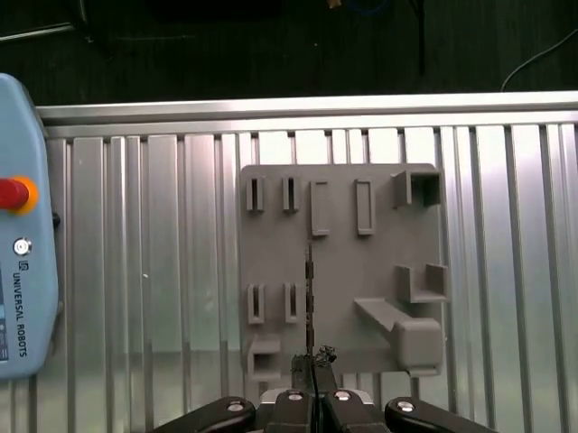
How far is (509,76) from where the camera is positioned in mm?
1200

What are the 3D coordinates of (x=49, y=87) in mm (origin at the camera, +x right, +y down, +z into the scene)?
(-777, -435, 1152)

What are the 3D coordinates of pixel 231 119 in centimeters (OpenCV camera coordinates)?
(-6.1, -11.1, 39.0)

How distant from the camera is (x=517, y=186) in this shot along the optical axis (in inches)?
15.16

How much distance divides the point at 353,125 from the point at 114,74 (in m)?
1.07

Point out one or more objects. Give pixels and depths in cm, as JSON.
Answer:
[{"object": "grey slotted holder", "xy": [362, 271], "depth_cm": 37.0}]

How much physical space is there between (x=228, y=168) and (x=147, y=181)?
86mm

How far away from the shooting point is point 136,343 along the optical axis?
36.9 cm

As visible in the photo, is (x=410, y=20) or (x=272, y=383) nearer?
(x=272, y=383)

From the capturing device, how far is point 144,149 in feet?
1.26

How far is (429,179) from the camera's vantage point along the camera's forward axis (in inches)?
14.11

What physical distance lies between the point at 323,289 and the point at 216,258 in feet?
0.38

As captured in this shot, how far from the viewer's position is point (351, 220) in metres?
0.37

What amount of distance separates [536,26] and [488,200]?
1240 millimetres

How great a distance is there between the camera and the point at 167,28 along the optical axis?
46.30 inches

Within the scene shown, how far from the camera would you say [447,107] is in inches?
15.30

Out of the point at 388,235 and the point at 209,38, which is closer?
the point at 388,235

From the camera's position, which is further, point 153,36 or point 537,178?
point 153,36
